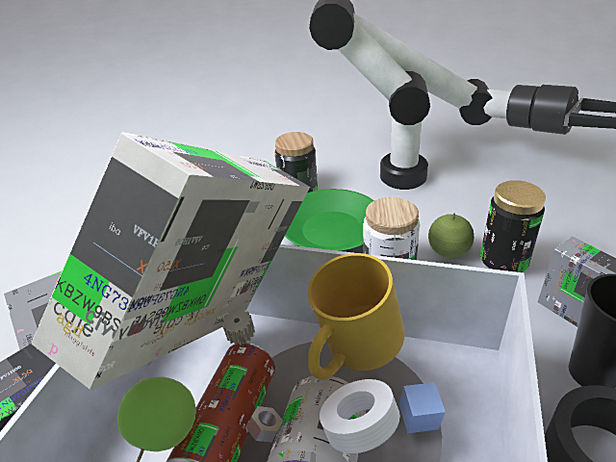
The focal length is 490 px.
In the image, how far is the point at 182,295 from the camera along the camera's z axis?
384mm

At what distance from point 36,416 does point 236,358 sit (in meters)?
0.17

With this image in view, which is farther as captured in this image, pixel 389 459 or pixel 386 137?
pixel 386 137

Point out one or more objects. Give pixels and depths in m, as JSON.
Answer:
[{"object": "jar", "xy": [512, 225], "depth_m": 0.597}, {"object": "cube", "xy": [422, 407], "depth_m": 0.439}, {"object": "box", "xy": [164, 255], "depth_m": 0.327}, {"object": "cup", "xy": [610, 337], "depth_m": 0.445}]

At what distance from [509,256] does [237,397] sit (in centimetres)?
39.3

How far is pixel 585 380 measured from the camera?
0.50m

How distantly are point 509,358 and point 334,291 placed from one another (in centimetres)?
19.0

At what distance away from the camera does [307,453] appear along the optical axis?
0.38 m

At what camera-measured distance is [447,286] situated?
0.51m

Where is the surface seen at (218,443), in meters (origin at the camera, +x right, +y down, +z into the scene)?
(-0.072, 0.173, 0.404)

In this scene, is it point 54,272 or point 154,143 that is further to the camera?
point 54,272

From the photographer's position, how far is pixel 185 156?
1.132ft

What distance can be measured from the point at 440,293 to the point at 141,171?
33.9cm

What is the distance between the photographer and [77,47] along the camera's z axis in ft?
5.21

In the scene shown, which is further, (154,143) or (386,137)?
(386,137)

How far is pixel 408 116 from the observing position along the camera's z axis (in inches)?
29.74

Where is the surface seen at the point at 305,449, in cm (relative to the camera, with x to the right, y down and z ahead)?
(-0.1, 17.1, 38.3)

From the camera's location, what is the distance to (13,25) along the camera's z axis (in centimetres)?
184.1
